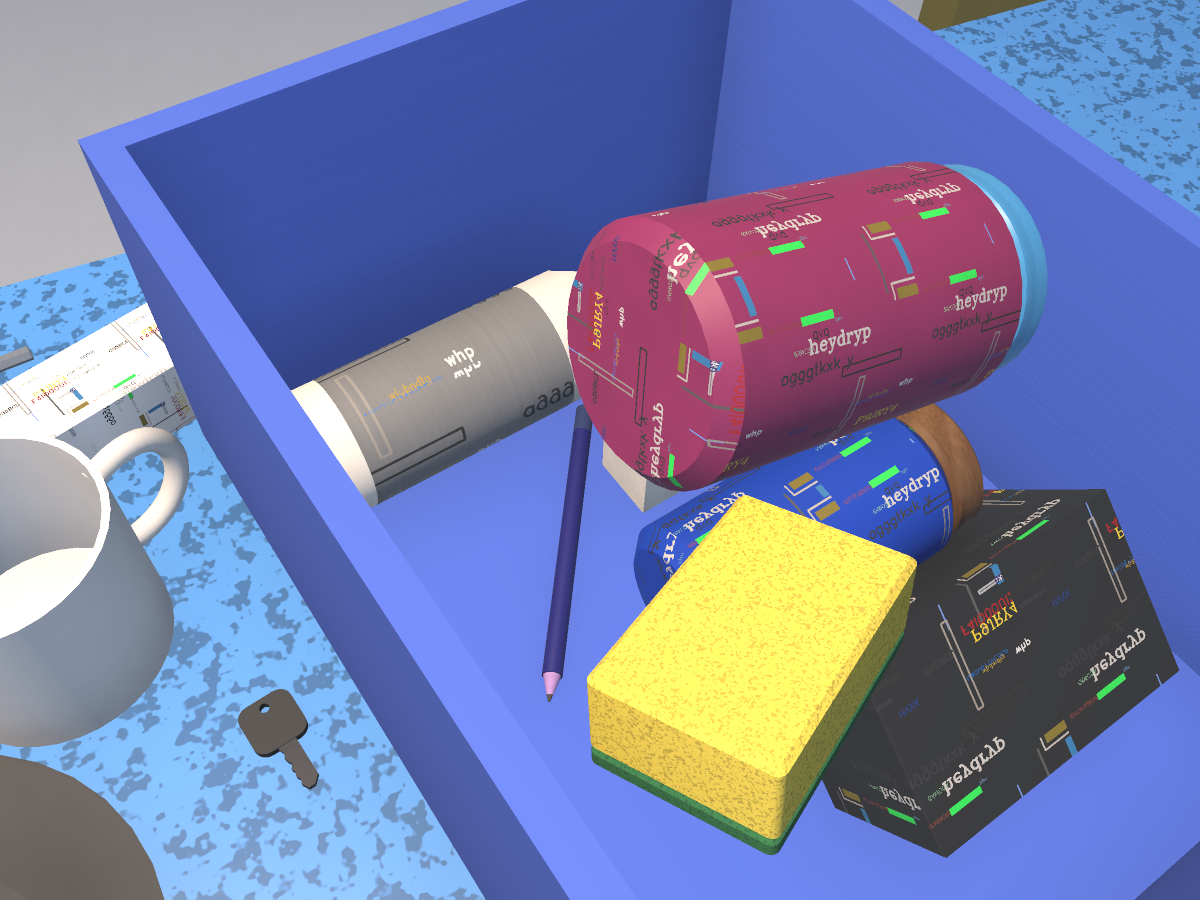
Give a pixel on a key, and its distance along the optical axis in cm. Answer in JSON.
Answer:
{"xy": [279, 732], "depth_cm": 44.3}

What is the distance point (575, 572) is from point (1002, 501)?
17.7 cm

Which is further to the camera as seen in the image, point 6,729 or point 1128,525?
point 1128,525

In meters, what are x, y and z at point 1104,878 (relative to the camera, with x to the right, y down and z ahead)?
(0.186, 0.158, 0.418)

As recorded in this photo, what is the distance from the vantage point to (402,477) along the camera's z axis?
18.88 inches

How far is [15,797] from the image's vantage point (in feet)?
1.355

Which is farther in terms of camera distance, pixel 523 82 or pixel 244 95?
pixel 523 82

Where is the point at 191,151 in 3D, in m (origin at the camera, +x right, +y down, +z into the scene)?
(-0.148, -0.108, 0.410)

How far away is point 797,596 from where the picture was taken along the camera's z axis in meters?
0.306

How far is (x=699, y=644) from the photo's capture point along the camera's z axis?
0.293m

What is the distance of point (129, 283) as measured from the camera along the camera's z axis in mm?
588

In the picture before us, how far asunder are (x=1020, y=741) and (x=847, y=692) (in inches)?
5.06

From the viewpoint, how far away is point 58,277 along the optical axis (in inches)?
23.21

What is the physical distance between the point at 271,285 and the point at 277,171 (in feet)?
0.183

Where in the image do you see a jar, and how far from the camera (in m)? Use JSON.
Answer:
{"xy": [798, 315], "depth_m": 0.312}

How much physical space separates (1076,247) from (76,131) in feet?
5.341

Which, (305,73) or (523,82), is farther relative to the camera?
(523,82)

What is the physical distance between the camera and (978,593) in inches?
15.00

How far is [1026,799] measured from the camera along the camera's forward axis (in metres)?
0.435
